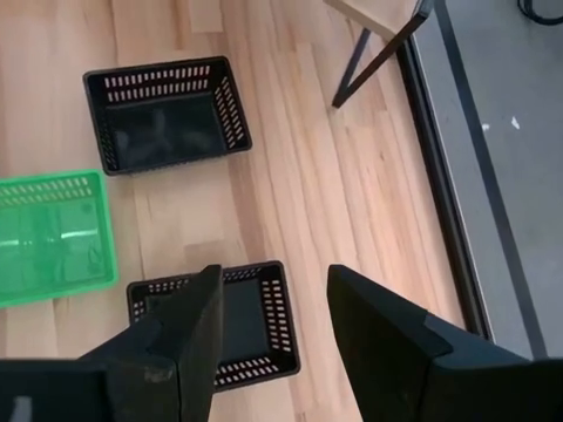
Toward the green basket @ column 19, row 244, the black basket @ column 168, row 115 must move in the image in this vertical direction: down.
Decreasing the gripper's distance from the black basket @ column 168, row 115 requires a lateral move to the left.
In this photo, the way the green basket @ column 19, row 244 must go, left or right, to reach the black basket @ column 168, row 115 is right.
